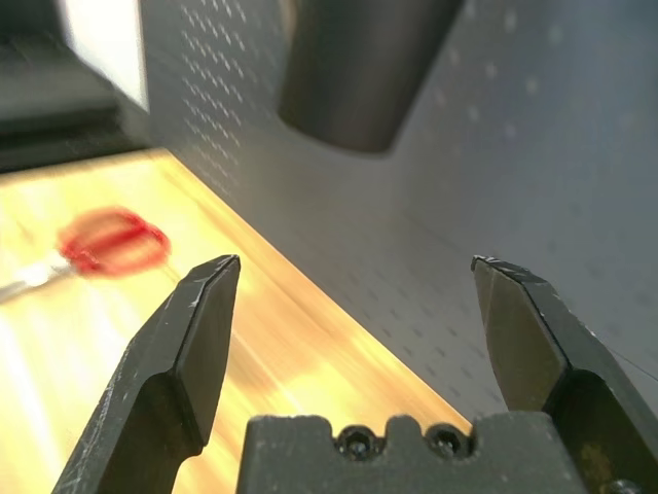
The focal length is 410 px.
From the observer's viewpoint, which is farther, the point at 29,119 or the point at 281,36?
the point at 29,119

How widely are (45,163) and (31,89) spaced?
8.46 inches

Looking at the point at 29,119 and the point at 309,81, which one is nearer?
the point at 309,81

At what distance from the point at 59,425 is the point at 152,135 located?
0.431 meters

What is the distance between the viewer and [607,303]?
8.43 inches

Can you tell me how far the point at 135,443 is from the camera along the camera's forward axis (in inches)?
2.73

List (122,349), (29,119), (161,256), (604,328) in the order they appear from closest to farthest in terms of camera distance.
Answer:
1. (604,328)
2. (122,349)
3. (161,256)
4. (29,119)

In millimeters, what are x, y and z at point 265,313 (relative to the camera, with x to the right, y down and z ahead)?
(-53, 59, 360)

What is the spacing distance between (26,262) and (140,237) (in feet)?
0.320

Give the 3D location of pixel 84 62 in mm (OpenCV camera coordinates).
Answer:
(-602, -461, 1003)

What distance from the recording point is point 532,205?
22.8 cm

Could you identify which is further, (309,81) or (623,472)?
(309,81)

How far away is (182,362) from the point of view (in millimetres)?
80

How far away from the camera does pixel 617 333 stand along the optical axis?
8.46 inches

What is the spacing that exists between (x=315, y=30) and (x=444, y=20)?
0.052 meters

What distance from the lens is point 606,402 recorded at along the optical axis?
71 millimetres

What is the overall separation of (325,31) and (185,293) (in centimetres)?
12.1

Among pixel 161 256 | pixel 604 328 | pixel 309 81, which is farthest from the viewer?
pixel 161 256

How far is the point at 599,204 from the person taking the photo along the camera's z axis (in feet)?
0.667

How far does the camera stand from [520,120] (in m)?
0.219

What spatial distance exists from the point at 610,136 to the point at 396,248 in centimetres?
15.4

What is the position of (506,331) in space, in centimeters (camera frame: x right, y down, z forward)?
(4.5, 2.1, 10.1)

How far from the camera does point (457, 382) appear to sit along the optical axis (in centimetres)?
30.4
